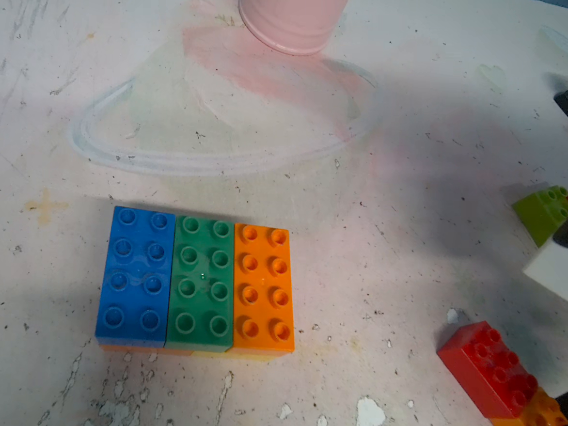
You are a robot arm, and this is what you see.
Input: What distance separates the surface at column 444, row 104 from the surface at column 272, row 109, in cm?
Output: 18.4 centimetres.
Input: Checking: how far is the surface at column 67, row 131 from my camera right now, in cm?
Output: 20.8 centimetres.
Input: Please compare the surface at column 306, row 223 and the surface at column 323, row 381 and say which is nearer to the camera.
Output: The surface at column 323, row 381.
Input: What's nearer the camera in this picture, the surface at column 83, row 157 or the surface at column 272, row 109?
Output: The surface at column 83, row 157.
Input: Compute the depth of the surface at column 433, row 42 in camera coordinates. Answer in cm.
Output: 41.7 centimetres.
